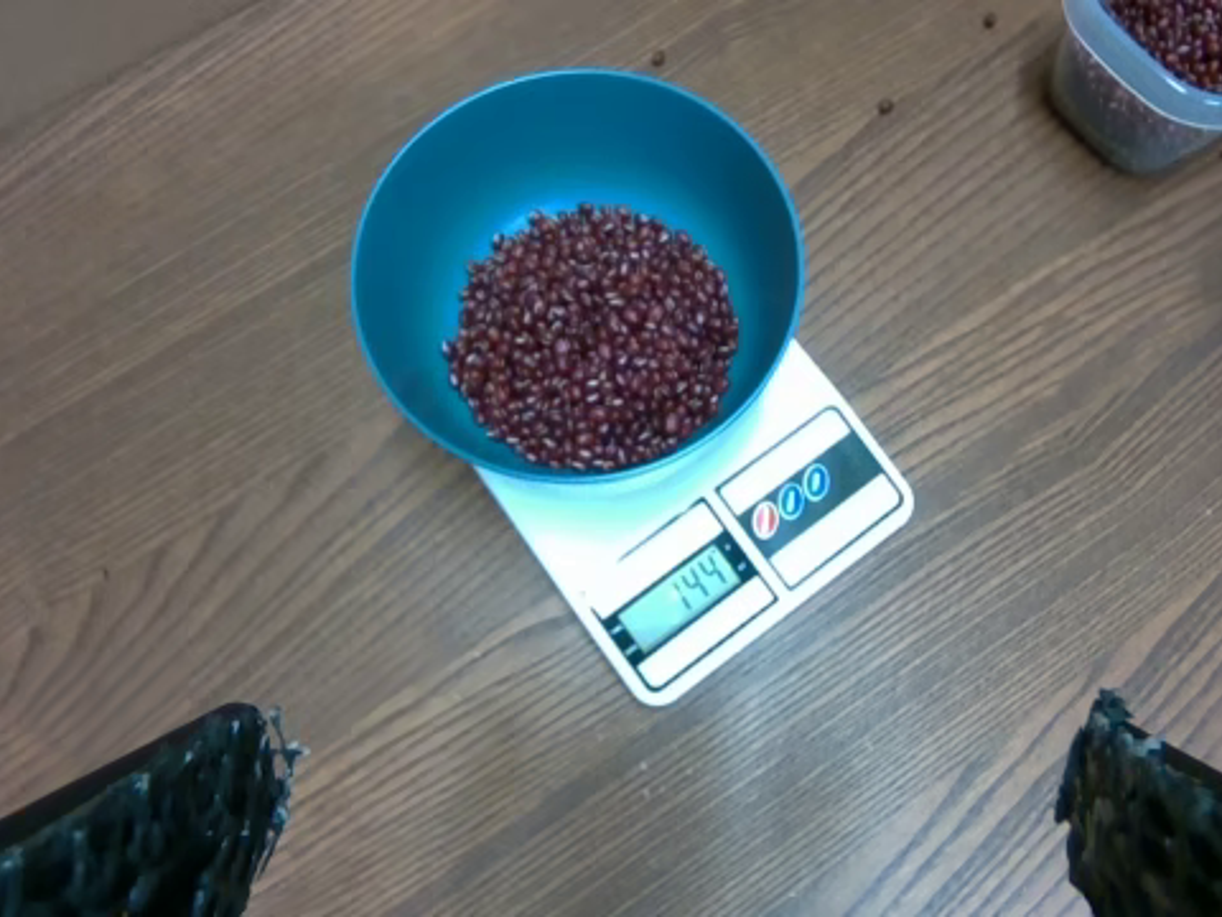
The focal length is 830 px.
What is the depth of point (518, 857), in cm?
34.4
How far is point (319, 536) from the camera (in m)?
0.379
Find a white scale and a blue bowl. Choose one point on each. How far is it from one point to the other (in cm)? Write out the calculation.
White scale: pixel (691, 548), depth ≈ 36.0 cm
Blue bowl: pixel (566, 138), depth ≈ 34.9 cm
Gap across the image ≈ 18.2 cm
Depth gap = 36.0 - 34.9 = 1.1 cm
Distance = sqrt(gap across the image^2 + depth gap^2) = sqrt(18.2^2 + 1.1^2) = 18.2 cm
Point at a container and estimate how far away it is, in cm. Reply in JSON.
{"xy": [1149, 118], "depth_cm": 38.0}
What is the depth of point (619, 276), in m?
0.355
